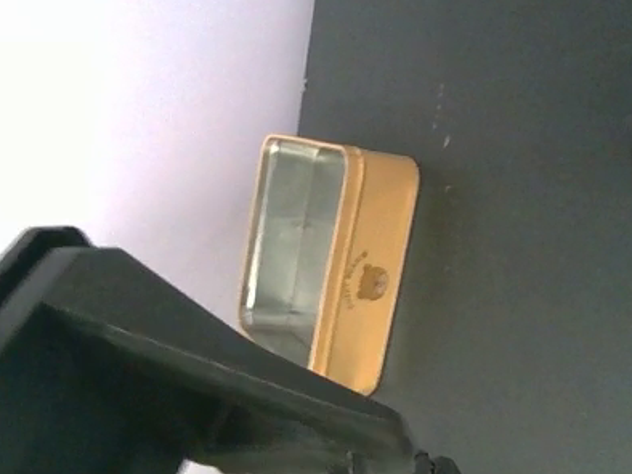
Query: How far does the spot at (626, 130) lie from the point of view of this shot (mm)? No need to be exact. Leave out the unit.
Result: 283
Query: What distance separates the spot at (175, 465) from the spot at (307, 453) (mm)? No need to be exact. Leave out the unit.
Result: 49
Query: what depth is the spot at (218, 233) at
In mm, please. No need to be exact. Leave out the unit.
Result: 724
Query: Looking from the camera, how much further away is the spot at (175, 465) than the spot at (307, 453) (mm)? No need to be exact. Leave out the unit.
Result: 31
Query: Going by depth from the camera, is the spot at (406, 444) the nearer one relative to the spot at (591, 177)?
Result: yes
